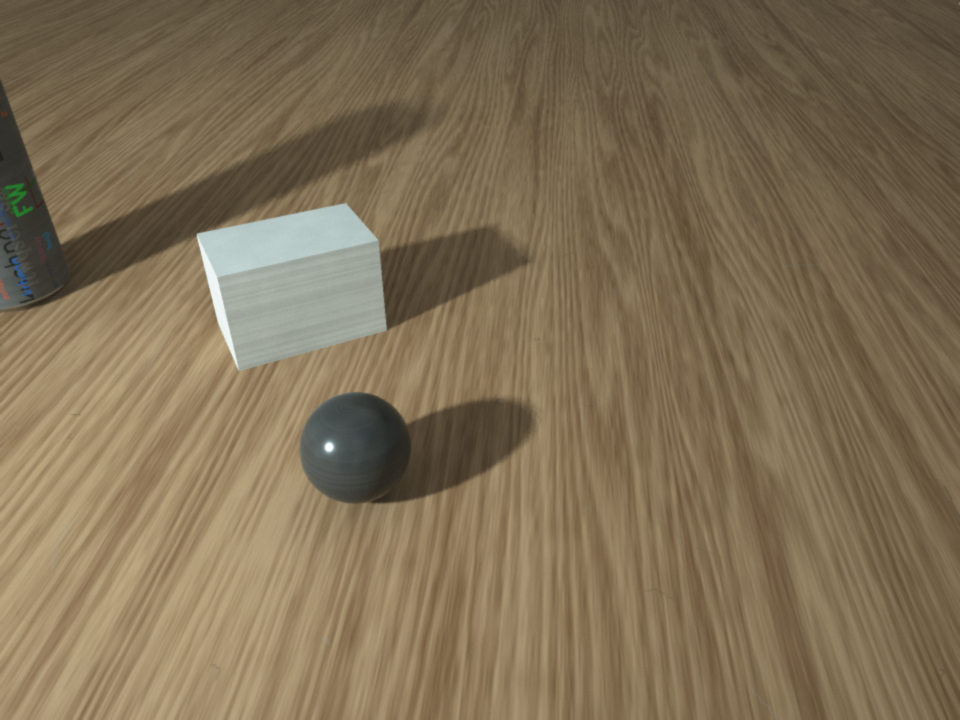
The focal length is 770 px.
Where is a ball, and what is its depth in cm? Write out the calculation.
Location: (355, 447)
Edges: (299, 448), (411, 448)
Apparent span = 411 − 299 = 112 px
Actual span ≈ 3.8 cm
Depth = focal length × actual span / apparent span = 770 × 3.8 / 112 = 26.1 cm
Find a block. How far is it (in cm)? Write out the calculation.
Location: (294, 283)
Edges: (214, 303), (380, 262)
Apparent span = √((380 − 214)² + (303 − 262)²) = 171 px
Actual span ≈ 7.5 cm
Depth = focal length × actual span / apparent span = 770 × 7.5 / 171 = 33.8 cm
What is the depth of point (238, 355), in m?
0.342
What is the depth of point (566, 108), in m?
0.642
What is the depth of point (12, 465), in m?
0.298
